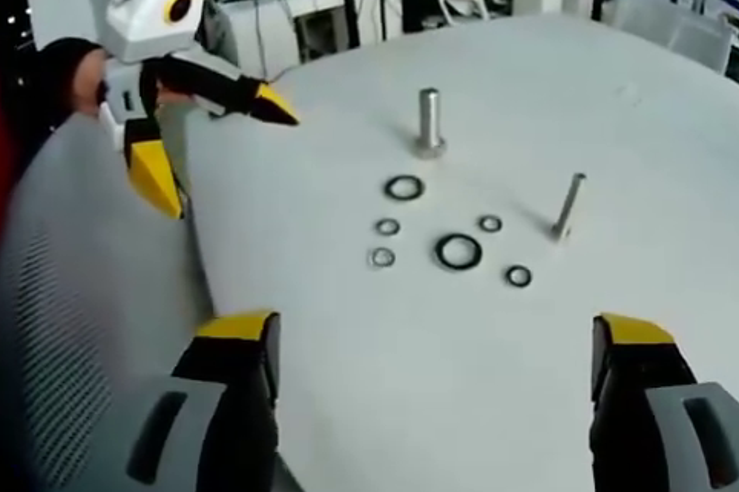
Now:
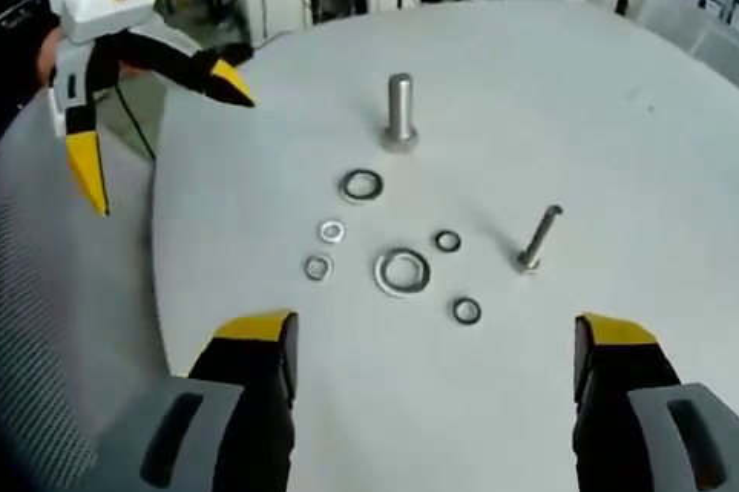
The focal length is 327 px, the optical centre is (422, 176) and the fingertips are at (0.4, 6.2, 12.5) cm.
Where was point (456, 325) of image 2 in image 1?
[510, 289]
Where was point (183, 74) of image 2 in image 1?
[227, 97]
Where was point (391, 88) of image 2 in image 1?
[422, 100]
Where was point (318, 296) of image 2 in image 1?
[387, 280]
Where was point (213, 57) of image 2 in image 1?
[255, 81]
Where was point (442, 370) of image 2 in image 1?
[507, 327]
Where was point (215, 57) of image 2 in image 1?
[256, 81]
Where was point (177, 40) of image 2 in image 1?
[219, 65]
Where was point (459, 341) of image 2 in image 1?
[514, 302]
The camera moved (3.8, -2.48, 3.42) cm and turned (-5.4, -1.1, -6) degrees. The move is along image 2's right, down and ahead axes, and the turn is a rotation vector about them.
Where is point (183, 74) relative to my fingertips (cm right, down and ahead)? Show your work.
Match in image 1: (227, 97)
Lens distortion: too large to triangulate
Depth by eye ≈ 19.2 cm
Right of the camera ≈ -18.3 cm
Down from the camera ≈ -7.9 cm
Offset = (right, down, depth) − fingertips = (-18.3, -7.9, 19.2) − (0.4, 6.2, 12.5) = (-18.7, -14.1, 6.7) cm
Between the fingers? no
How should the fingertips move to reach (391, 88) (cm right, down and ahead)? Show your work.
Match in image 1: (422, 100)
Lens distortion: small
With the camera's turn undone = (422, 100) rotated by (5.4, 1.1, 6) degrees = (438, 67)
Parallax in x = 438 − 391 = 47 px
Pixels from centre = 438 − 422 = 16 px
Depth = (focal length × move right − pixels from centre × move ahead) ÷ parallax = (327 × 3.8 − 16 × 3.42) ÷ 47 = (1242.6 − 54.72) ÷ 47 = 1187.88 ÷ 47 = 25.3 cm
Right of the camera ≈ -2.4 cm
Down from the camera ≈ -7.1 cm
Offset = (right, down, depth) − fingertips = (-2.4, -7.1, 25.3) − (0.4, 6.2, 12.5) = (-2.8, -13.3, 12.8) cm
Between the fingers? no
